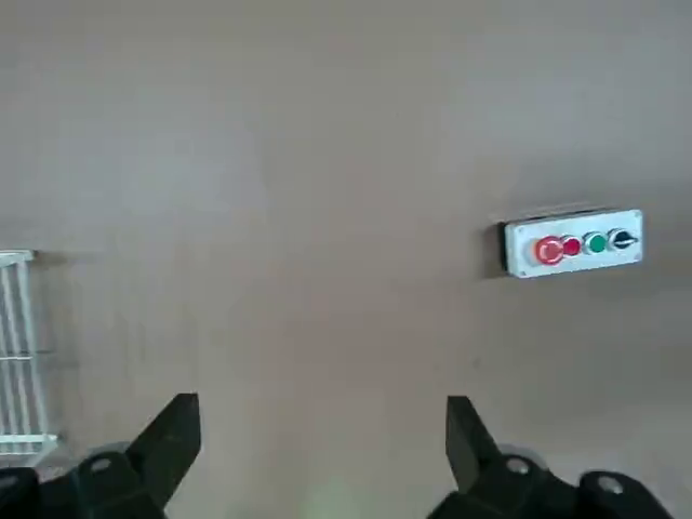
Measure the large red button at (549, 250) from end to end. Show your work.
Physical span ≈ 3.5 cm
Edges: (535, 255), (562, 246)
Span in pixels = √((562 − 535)² + (255 − 246)²) = 28 px
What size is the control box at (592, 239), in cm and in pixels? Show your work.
Physical span ≈ 17.7 cm
Edges: (505, 251), (642, 233)
Span in pixels = √((642 − 505)² + (251 − 233)²) = 138 px
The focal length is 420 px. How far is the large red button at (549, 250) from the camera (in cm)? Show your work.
Depth = focal length × physical span ÷ span in pixels = 420 × 3.5 ÷ 28 = 52.5 cm
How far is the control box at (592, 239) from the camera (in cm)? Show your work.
Depth = focal length × physical span ÷ span in pixels = 420 × 17.7 ÷ 138 = 53.9 cm
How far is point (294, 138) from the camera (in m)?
0.59
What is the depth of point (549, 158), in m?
0.60
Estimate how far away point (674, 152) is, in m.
0.60
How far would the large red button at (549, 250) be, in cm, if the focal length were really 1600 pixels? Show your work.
Depth = focal length × physical span ÷ span in pixels = 1600 × 3.5 ÷ 28 = 200.0 cm
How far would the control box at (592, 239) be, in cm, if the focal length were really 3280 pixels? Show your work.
Depth = focal length × physical span ÷ span in pixels = 3280 × 17.7 ÷ 138 = 420.7 cm
